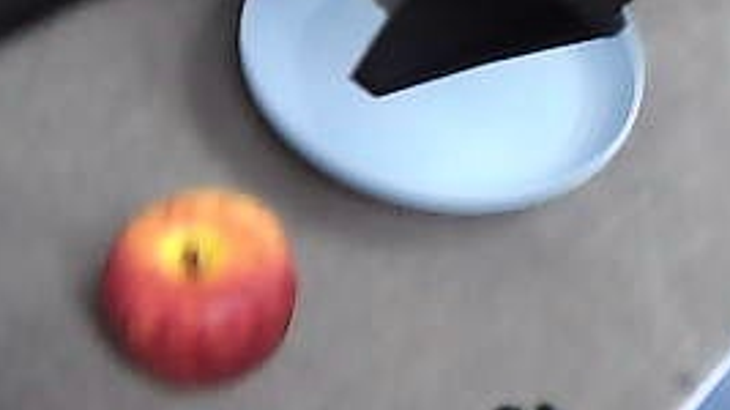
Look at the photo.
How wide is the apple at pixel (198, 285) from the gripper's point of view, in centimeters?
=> 7.8 cm
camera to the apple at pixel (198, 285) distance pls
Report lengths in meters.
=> 0.492 m
